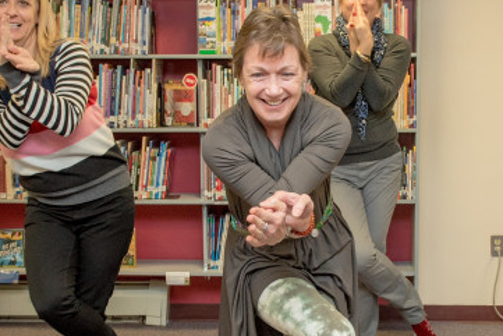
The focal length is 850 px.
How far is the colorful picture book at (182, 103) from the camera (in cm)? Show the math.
Opposite edges: (187, 73), (187, 126)
Actual span ≈ 29.2 cm
Span in the image = 126 - 73 = 53 px
Distance = focal length * actual span / span in the image = 850 * 29.2 / 53 = 468.3 cm
